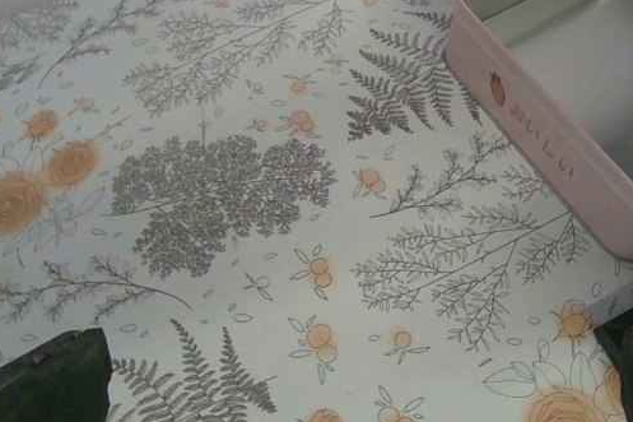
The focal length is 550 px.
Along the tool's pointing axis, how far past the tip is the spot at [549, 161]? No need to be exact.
Roughly 21 cm
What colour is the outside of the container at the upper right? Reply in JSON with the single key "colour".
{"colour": "pink"}
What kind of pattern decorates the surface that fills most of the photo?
It has a botanical pattern of leafy sprigs, ferns, flowers and small round fruits.
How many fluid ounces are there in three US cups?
There are 24 US fluid ounces in three US cups.
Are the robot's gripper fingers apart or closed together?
The gripper fingers are apart, with one at each side of the photo.
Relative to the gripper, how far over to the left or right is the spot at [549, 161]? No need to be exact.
11 cm to the right
